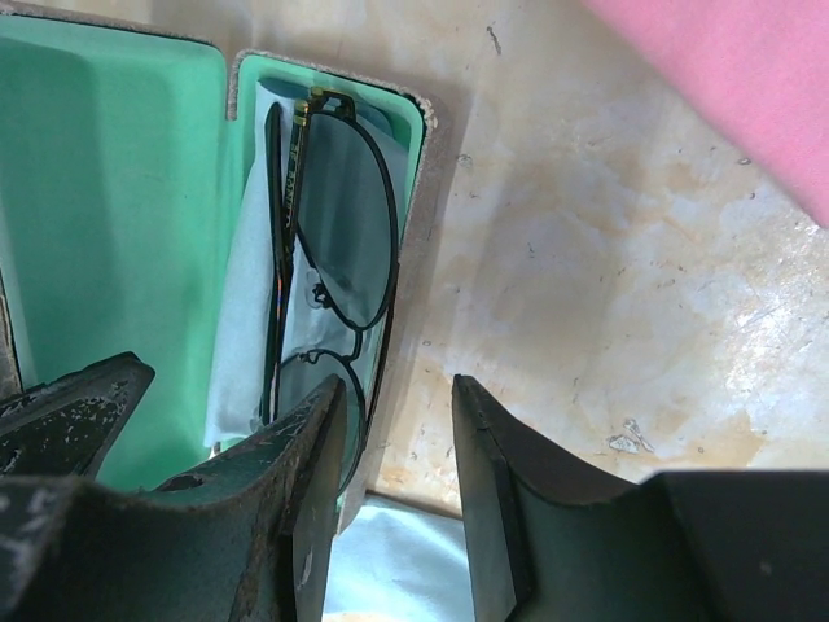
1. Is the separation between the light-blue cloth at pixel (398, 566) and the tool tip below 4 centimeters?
No.
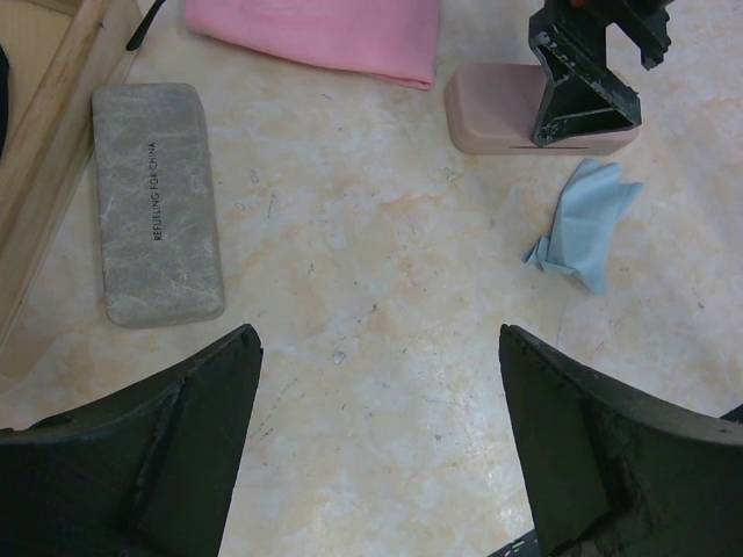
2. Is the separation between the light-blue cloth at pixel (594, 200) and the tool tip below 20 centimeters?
No.
